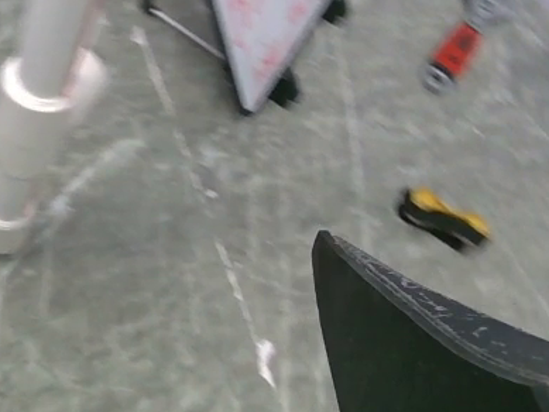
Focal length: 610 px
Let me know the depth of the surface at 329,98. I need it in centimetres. Roughly 59.8cm from the viewpoint.
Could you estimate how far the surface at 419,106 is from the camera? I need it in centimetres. It's 65.3cm away.
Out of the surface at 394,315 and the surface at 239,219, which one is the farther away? The surface at 239,219 is the farther one.
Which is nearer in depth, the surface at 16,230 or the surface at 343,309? The surface at 343,309 sits closer.
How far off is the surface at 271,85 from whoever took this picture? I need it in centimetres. About 54.8cm.
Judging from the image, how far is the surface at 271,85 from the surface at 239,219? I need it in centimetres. roughly 13.6cm
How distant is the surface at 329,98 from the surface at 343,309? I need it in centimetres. About 48.7cm, straight-line.
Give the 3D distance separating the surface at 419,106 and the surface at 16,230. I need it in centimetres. Roughly 44.2cm in a straight line.
